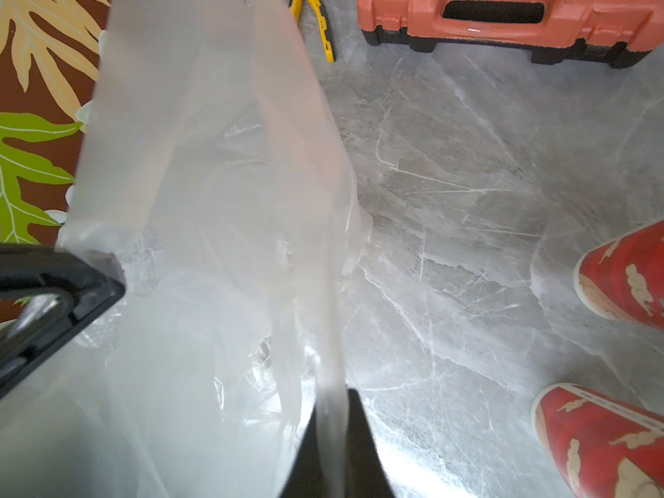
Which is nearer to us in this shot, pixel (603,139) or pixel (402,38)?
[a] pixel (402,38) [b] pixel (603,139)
b
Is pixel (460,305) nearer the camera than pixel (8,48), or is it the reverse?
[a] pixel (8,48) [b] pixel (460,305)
b
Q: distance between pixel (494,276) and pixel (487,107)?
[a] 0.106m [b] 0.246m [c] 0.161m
c
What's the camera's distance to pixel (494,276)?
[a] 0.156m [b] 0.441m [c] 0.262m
c
